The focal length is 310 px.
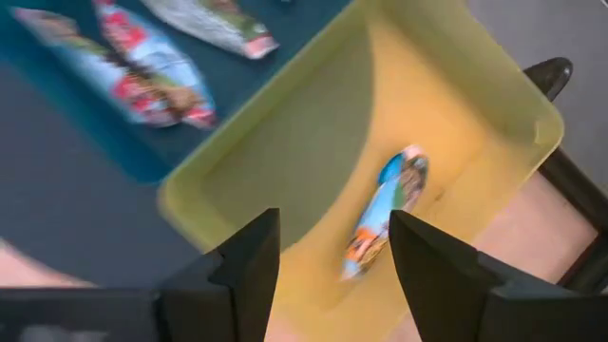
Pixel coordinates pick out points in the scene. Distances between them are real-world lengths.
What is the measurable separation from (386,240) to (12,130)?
34.1cm

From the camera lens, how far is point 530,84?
0.244 metres

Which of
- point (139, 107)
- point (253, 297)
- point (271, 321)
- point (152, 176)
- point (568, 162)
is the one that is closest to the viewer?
point (253, 297)

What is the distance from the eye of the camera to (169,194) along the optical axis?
0.682ft

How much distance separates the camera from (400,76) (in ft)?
0.987

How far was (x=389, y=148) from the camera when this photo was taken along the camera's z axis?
29.7 centimetres

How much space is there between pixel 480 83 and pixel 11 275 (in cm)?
43.8

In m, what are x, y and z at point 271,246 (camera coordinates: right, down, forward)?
(-0.009, 0.021, 0.083)

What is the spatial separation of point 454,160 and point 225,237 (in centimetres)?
22.9

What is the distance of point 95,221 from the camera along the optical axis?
0.266m

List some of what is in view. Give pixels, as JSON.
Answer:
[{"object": "multicoloured bar", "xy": [385, 211]}]

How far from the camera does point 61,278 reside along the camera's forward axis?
262 mm

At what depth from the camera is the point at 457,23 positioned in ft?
0.799

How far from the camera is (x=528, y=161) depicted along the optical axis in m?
0.259

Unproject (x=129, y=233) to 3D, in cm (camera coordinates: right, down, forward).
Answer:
(-15.4, 5.7, 26.9)

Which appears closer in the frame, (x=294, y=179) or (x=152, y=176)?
(x=152, y=176)

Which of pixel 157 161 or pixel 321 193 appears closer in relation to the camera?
pixel 157 161

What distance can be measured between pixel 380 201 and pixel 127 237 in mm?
227
